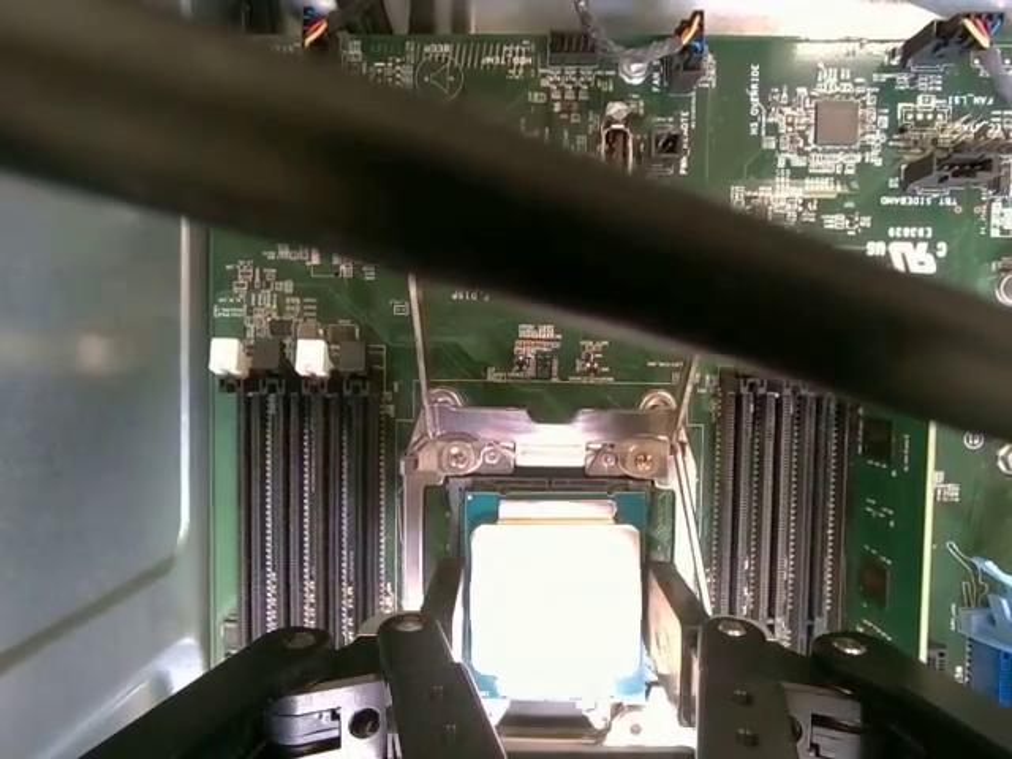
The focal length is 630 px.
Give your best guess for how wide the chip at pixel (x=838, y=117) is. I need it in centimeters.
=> Around 1 centimeter, I'd say.
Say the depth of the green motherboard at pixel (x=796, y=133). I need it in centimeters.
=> 16 centimeters or so.
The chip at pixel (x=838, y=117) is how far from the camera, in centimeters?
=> Estimated at 16 centimeters.
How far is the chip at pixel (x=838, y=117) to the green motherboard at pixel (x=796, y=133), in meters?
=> Somewhere around 0.01 meters.
